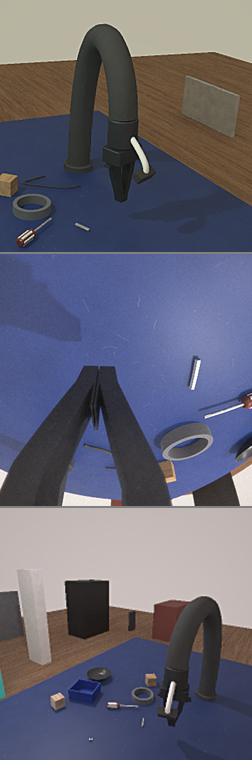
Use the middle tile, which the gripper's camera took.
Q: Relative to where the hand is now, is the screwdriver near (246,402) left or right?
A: Right.
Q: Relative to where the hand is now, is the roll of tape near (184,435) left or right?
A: Right.
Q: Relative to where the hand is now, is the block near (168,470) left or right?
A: Right.
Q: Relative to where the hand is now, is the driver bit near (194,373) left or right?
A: Right.
